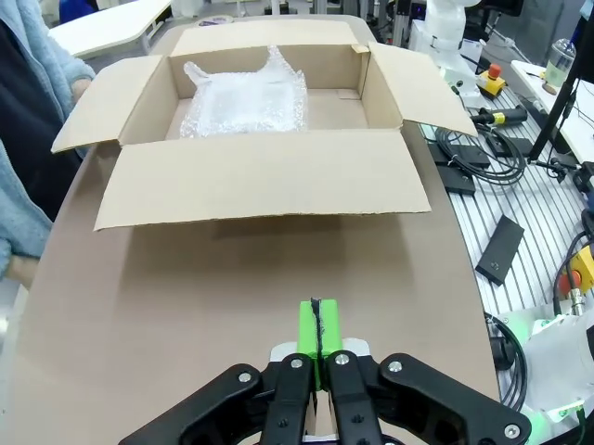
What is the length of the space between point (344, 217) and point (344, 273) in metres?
0.082

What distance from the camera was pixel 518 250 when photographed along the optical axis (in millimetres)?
558

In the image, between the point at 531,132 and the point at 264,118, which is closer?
the point at 264,118

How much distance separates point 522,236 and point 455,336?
0.389 meters

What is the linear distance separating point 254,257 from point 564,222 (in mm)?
696

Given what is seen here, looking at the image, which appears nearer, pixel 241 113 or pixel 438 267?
pixel 438 267

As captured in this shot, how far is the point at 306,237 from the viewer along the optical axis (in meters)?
0.415

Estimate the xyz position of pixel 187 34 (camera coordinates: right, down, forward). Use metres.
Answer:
(-0.214, -0.382, 0.570)

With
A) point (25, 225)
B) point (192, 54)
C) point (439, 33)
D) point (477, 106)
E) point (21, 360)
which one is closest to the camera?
point (21, 360)

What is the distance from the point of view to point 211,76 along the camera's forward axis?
0.515m

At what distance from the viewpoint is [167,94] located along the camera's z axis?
0.530m

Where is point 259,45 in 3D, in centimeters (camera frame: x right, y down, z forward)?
(-6.2, -31.3, 52.2)

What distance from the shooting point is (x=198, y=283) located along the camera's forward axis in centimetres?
37.9

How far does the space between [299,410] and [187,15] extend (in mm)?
4277

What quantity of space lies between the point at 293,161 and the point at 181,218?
0.416ft

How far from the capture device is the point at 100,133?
37.9 centimetres

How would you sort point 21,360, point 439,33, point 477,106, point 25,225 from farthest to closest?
1. point 477,106
2. point 439,33
3. point 25,225
4. point 21,360

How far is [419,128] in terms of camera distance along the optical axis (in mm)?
536

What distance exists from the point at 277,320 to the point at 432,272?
0.192 metres

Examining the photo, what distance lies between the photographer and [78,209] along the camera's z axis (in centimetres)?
44.6

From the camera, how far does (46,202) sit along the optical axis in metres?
0.480

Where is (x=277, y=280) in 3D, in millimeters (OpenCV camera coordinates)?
(-21, 62, 382)
